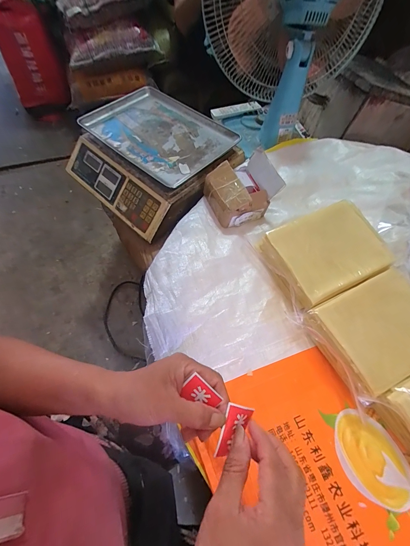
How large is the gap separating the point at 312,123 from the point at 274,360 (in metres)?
0.82

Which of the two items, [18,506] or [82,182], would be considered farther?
[82,182]

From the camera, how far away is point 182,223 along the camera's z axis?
52.0cm

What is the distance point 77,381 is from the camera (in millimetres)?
259

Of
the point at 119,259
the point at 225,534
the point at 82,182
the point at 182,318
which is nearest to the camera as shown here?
the point at 225,534

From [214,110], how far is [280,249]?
22.35 inches

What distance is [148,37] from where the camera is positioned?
1.15 meters

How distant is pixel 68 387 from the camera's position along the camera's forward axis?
0.858ft

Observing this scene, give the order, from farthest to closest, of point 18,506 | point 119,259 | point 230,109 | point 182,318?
point 119,259 → point 230,109 → point 182,318 → point 18,506

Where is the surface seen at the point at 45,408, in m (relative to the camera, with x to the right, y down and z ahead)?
(-0.173, 0.147, 0.279)

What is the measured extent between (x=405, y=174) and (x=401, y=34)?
0.94 meters

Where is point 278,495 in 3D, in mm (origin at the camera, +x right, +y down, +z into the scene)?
(52, 159, 184)

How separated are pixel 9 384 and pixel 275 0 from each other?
88.7 centimetres

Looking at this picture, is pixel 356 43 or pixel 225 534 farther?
pixel 356 43

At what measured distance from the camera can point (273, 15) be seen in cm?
60.4

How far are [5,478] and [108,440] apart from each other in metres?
0.25

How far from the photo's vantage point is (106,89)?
117.0 centimetres

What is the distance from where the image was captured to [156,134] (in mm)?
618

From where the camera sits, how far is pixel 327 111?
31.11 inches

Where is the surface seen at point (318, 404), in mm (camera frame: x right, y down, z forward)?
(171, 200, 391)

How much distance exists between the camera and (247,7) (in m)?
0.61

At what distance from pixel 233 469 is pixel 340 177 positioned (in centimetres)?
64.2

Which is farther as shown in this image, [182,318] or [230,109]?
[230,109]
